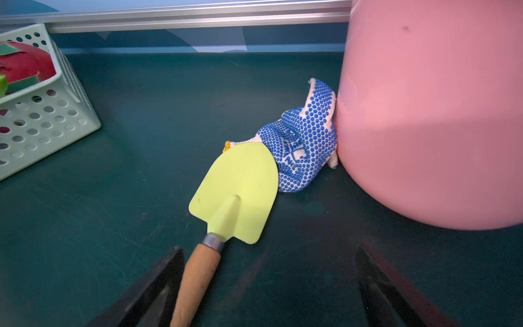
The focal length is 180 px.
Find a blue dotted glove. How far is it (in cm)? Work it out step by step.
Location: (298, 139)
Edges: (282, 115), (331, 167)
Size in pixels = sqrt((331 - 282)^2 + (167 - 115)^2) = 71 px
Actual size ≈ 7.9 cm
Distance = focal length * actual size / size in pixels = 180 * 7.9 / 71 = 20.0 cm
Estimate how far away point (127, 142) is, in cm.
26.4
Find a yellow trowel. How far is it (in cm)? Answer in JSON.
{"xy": [233, 199], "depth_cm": 18.1}
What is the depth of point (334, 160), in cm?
20.0
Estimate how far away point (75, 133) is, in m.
0.267
